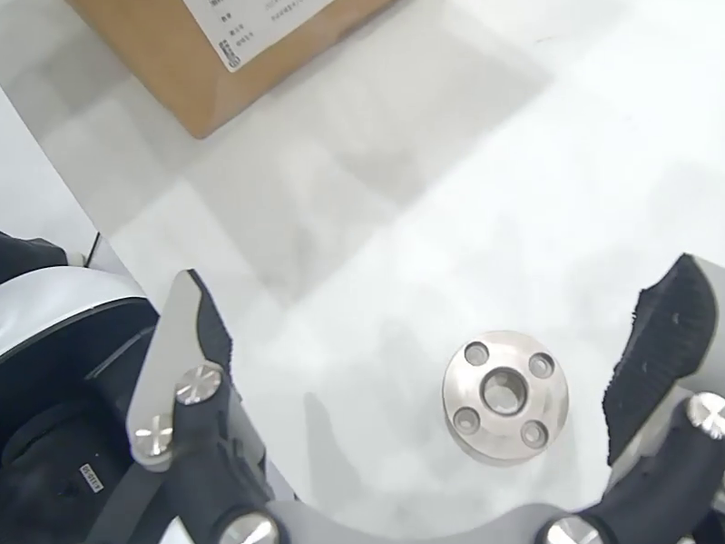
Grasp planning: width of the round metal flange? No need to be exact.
6 cm

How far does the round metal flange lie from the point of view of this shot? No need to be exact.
21 cm

